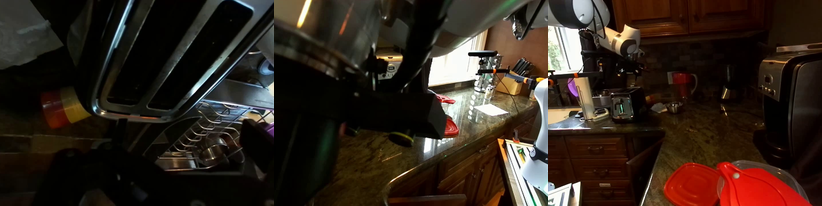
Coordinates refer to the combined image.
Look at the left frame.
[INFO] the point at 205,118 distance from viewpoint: 50.0 cm.
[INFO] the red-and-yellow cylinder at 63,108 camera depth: 42.0 cm.
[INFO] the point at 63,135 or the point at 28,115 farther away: The point at 63,135.
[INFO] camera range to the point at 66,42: 35.2 cm.
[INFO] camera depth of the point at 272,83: 54.1 cm.
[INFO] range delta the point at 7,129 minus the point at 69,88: 7.8 cm.
